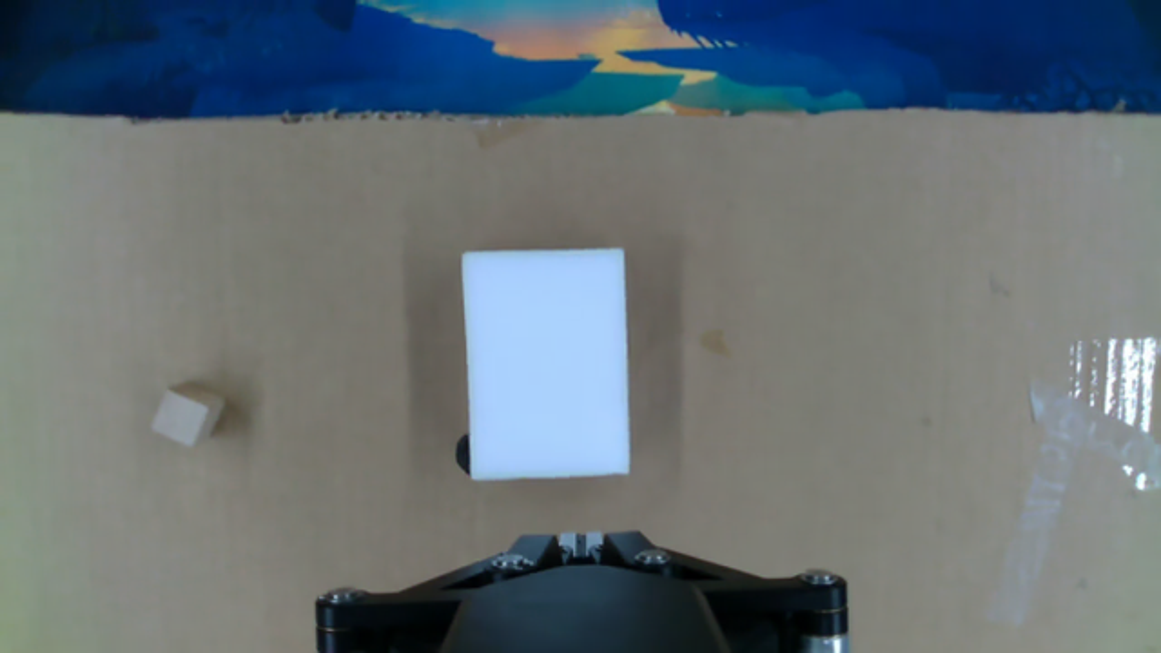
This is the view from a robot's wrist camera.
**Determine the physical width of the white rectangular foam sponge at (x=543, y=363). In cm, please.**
approximately 6.7 centimetres

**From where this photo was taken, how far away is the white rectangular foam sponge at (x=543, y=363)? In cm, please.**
approximately 34.8 centimetres

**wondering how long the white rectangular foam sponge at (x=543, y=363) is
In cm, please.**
approximately 9.8 centimetres

